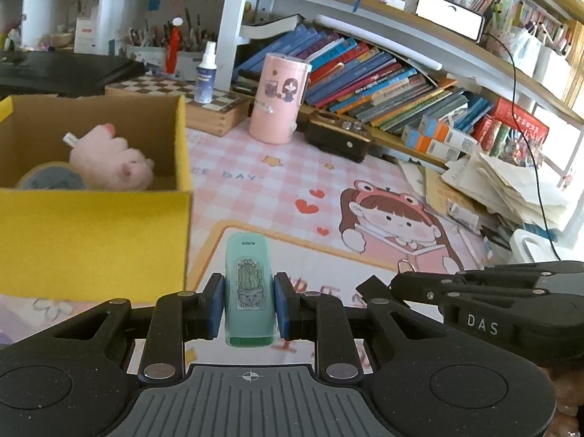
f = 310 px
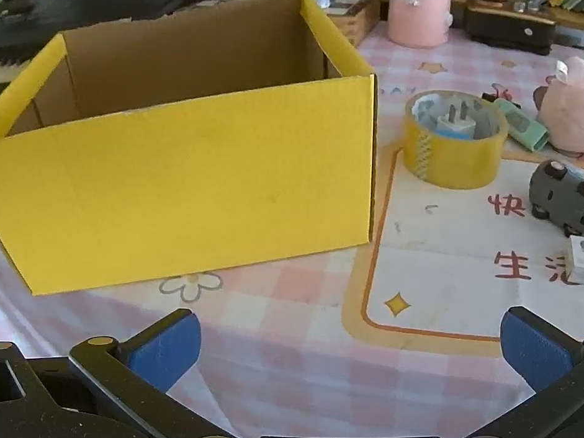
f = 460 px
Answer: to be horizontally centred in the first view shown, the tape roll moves right.
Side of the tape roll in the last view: right.
